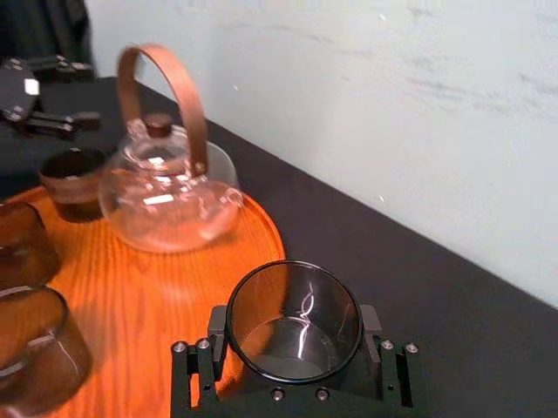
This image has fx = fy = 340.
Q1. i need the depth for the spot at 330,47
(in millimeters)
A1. 396mm.

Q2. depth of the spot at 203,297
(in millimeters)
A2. 310mm.

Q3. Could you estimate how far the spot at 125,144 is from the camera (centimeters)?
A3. 34.0cm.

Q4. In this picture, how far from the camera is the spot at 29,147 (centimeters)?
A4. 51.6cm.

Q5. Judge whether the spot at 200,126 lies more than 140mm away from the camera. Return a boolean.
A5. True

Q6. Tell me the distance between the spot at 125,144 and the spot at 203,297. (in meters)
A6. 0.170m.

